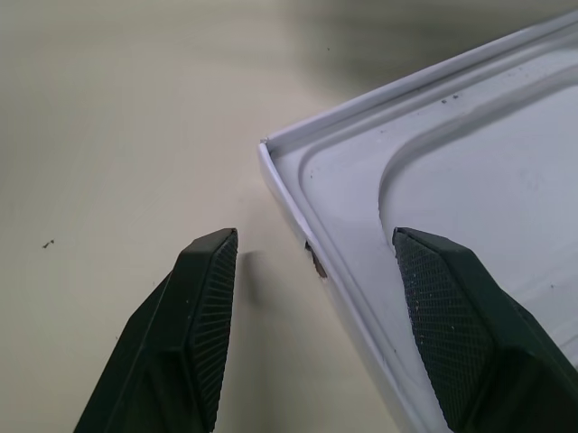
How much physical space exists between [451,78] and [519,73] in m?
0.03

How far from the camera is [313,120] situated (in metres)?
0.11

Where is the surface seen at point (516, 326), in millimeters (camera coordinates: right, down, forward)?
(39, 19, 60)

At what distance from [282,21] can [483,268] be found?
133mm

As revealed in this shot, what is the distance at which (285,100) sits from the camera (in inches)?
5.29

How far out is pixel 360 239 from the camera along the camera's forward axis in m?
0.10

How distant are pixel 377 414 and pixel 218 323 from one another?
0.162 ft

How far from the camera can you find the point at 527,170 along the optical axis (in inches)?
4.79

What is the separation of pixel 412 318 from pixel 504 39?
11.8 centimetres

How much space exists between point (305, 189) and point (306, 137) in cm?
1.8

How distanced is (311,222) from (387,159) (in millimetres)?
34

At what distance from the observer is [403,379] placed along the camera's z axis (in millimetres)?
88

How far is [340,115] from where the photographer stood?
0.12 meters

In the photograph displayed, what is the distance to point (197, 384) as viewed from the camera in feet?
0.20

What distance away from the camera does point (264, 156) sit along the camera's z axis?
10.9cm

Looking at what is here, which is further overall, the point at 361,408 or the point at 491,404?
the point at 361,408

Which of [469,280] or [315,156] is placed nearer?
[469,280]

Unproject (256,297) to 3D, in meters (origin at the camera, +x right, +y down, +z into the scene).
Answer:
(-0.008, 0.024, 0.106)

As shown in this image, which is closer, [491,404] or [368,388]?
[491,404]

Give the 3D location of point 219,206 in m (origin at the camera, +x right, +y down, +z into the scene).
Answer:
(-0.021, -0.003, 0.117)

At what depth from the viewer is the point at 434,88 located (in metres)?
0.13
